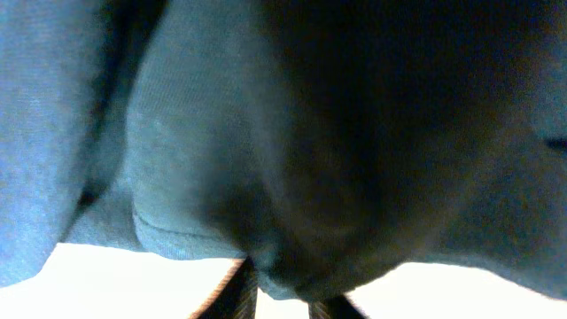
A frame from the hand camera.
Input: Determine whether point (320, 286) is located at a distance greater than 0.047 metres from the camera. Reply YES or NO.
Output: YES
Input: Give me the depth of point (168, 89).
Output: 8.2 centimetres
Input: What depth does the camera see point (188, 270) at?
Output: 14.1 centimetres
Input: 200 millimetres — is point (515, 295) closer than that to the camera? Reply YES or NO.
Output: YES
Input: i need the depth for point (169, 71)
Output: 8.0 centimetres
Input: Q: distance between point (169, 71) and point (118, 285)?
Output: 14.6 centimetres
